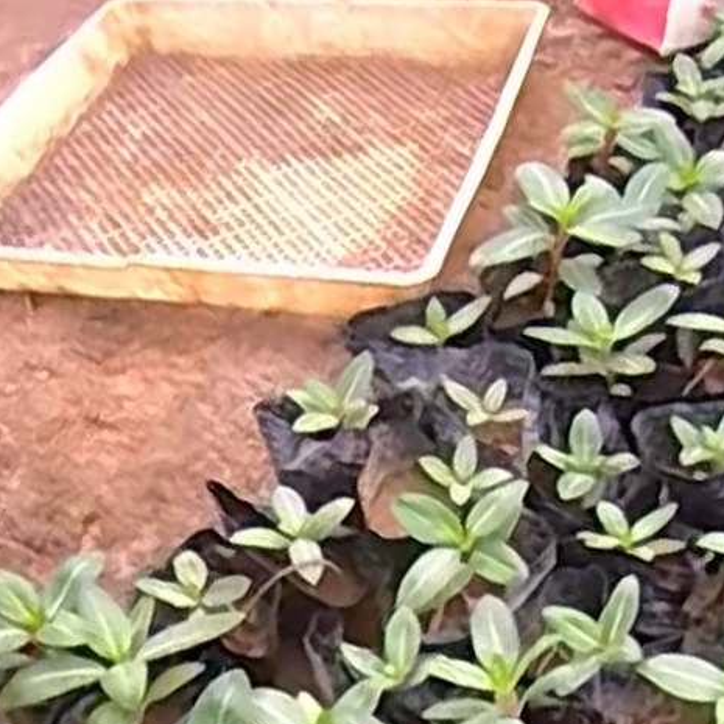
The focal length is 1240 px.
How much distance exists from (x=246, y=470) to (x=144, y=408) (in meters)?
0.09

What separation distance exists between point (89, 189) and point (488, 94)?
356 millimetres

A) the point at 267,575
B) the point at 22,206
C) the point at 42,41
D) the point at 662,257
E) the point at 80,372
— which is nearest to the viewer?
the point at 267,575

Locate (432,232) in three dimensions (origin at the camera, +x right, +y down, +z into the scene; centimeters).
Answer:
(5.3, -9.7, 94.1)

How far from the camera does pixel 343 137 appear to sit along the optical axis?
1.10 metres

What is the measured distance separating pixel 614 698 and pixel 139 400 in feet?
1.35

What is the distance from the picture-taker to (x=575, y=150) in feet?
2.85

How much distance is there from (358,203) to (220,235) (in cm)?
11.6

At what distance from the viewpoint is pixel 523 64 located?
1.10 meters

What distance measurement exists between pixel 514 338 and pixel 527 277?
0.06m

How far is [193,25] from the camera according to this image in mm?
1272

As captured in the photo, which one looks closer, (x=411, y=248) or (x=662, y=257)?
(x=662, y=257)

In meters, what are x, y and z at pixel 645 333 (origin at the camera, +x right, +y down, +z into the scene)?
(0.158, -0.016, 0.693)

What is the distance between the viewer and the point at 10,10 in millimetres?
1445

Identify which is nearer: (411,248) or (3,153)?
(411,248)

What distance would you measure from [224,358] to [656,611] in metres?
0.40

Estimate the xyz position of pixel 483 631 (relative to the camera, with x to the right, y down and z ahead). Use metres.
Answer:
(0.053, 0.118, 0.536)

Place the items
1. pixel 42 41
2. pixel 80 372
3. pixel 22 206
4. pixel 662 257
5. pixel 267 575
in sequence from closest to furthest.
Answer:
pixel 267 575
pixel 662 257
pixel 80 372
pixel 22 206
pixel 42 41

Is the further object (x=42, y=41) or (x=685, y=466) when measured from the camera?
(x=42, y=41)

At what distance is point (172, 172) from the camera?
1077mm

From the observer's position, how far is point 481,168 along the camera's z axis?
96.7cm

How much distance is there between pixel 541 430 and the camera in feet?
2.22

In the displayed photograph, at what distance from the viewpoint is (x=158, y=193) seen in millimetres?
1052
